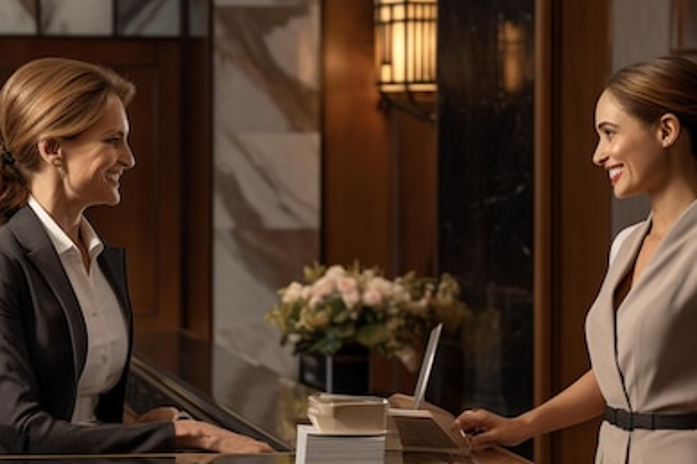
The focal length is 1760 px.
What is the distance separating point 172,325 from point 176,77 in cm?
144

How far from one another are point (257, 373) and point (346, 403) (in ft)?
10.5

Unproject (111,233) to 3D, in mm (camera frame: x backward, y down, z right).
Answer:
(-10273, 11, -1380)

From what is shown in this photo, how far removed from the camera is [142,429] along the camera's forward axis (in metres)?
3.13

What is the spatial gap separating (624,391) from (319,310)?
12.0 ft

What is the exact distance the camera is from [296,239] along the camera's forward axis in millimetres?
9356

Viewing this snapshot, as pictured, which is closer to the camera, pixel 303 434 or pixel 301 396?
pixel 303 434

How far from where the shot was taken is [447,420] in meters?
3.11

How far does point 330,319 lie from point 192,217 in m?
3.64

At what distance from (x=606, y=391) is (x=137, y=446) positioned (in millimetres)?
836

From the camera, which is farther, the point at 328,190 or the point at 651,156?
the point at 328,190

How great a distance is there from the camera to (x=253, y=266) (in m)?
9.38

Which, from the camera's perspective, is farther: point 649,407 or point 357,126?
point 357,126

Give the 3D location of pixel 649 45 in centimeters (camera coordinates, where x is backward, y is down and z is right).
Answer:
(-518, -55, 89)

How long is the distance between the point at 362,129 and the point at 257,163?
0.59m

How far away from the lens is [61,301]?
3.27 metres

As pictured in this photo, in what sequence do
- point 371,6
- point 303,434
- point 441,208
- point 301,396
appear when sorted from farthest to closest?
point 371,6 > point 441,208 > point 301,396 > point 303,434

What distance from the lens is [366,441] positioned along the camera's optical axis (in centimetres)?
281

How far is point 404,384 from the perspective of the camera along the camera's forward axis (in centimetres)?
808

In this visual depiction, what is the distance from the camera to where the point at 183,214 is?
406 inches

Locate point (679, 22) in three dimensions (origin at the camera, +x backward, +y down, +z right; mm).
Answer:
(-5212, -620, 981)

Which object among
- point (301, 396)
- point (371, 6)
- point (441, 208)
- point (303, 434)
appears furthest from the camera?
point (371, 6)

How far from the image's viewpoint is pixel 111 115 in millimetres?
3354
